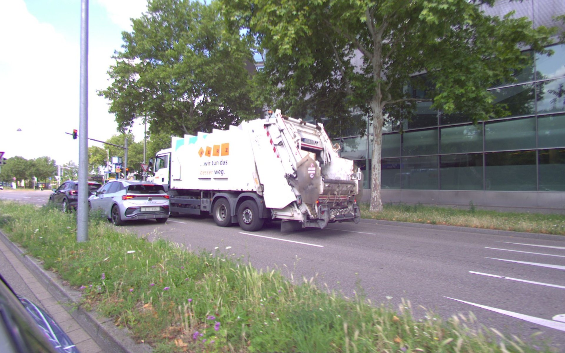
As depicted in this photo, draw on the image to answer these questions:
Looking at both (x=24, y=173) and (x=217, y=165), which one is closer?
(x=217, y=165)

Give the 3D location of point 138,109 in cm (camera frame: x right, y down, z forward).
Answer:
(-1015, -462, 2130)

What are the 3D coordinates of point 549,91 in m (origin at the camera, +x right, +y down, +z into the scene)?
(9.04, -2.73, 9.78)

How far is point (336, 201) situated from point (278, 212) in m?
1.92

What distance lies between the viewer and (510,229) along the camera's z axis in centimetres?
961

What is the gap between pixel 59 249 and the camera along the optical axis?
17.7ft

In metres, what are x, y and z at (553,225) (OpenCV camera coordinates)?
(9.68, 1.69, 10.31)

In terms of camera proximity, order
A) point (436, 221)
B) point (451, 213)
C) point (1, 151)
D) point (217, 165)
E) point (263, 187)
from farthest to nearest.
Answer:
point (1, 151) > point (451, 213) > point (436, 221) > point (217, 165) > point (263, 187)

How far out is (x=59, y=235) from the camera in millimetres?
6397

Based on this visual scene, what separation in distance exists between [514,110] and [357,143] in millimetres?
12473

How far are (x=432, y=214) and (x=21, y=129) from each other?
4429cm

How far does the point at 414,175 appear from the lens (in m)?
8.11

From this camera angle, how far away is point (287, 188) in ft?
27.3

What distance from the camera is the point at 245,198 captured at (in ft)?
32.4

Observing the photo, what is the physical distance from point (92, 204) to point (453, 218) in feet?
49.8

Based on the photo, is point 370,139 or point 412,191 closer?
point 412,191

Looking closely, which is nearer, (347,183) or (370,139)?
(347,183)

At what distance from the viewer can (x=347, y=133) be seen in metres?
7.09

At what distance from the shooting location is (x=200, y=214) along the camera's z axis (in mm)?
9499

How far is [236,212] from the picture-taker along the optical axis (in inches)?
417

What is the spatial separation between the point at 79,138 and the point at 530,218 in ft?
97.6

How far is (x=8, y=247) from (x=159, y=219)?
3.14 metres

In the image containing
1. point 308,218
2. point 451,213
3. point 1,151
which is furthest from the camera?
point 1,151
